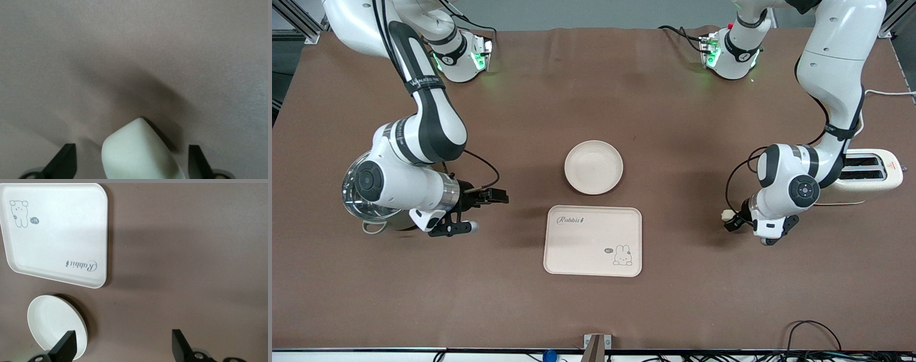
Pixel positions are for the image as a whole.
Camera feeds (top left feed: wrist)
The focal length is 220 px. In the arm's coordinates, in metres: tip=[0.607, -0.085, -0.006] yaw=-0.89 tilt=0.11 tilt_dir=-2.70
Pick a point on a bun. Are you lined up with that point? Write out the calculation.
Bun: pixel (144, 173)
Where the gripper would land: (132, 159)
Gap right in the picture ≈ 0.011 m
Gap up in the picture ≈ 0.009 m, ignoring height (the point only appears below the landing spot because of the viewpoint)
Picture right, in the arm's axes = (cos(yaw), sin(yaw)) = (cos(-0.89), sin(-0.89)) = (0.629, -0.777)
Picture up, in the arm's axes = (-sin(yaw), cos(yaw)) = (0.777, 0.629)
Move = gap right × picture right + gap up × picture up = 0.011 × (0.629, -0.777) + 0.009 × (0.777, 0.629) = (0.014, -0.003) m
New position = tip + move = (0.607, -0.085) + (0.014, -0.003) = (0.621, -0.088) m
Distance to move = √(0.014² + (-0.003)²) = 0.014 m
Lined up (within 0.02 m)? 0.014 < 0.02, so yes
